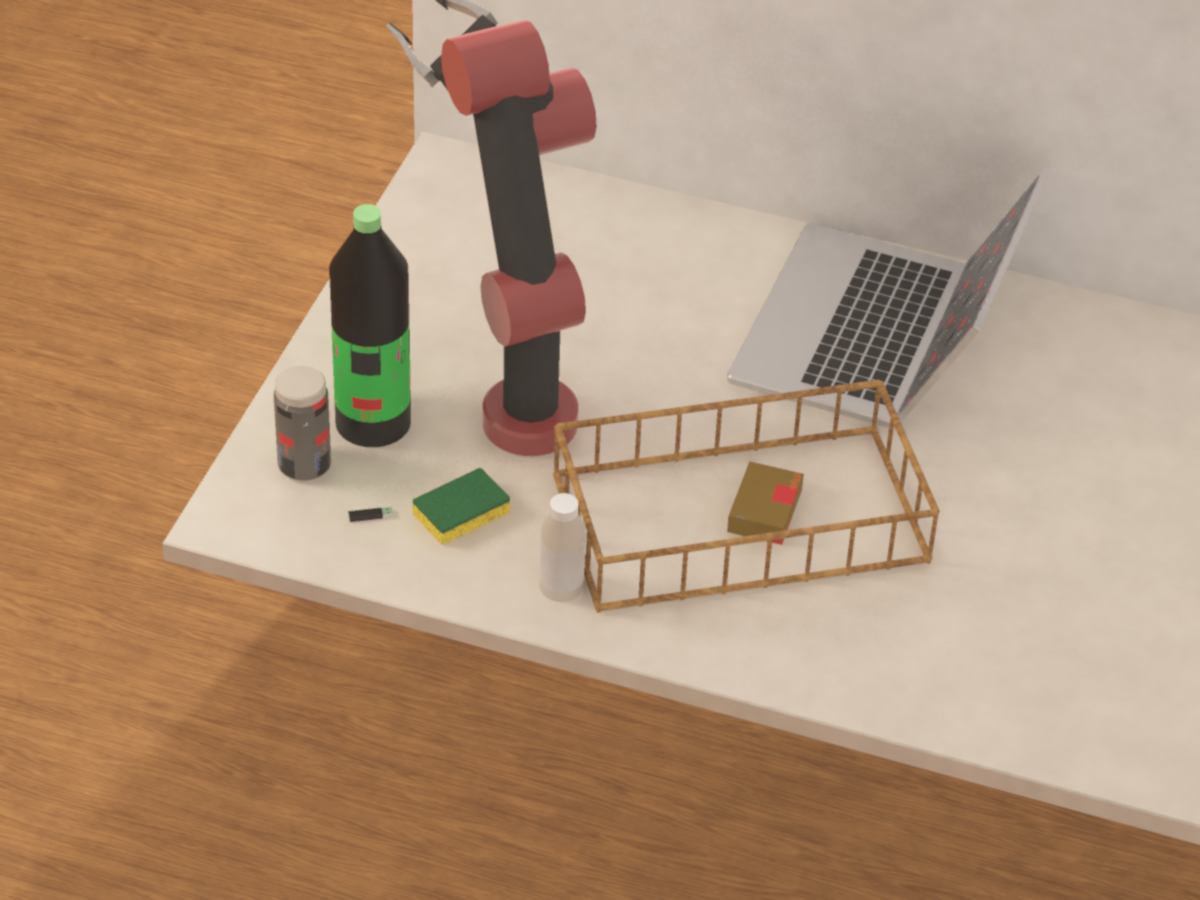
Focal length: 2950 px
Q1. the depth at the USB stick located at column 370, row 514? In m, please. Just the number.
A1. 3.30

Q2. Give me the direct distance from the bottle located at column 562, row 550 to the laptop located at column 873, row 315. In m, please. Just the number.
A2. 0.61

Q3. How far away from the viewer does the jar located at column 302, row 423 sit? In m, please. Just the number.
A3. 3.28

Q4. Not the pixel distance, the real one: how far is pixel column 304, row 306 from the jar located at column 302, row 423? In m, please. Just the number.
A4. 1.25

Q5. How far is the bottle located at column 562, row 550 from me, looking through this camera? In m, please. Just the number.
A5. 3.17

